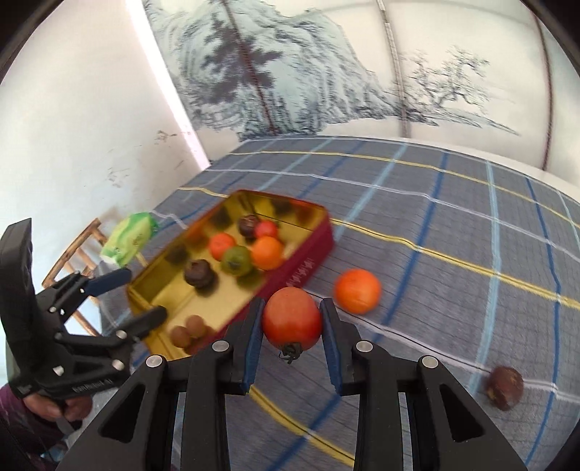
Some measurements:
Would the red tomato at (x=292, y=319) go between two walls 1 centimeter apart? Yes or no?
No.
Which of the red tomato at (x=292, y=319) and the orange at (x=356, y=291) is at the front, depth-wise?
The red tomato.
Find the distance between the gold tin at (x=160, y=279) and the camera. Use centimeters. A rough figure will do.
About 28 centimeters.
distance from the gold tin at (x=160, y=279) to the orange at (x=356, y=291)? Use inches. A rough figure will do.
About 10 inches.
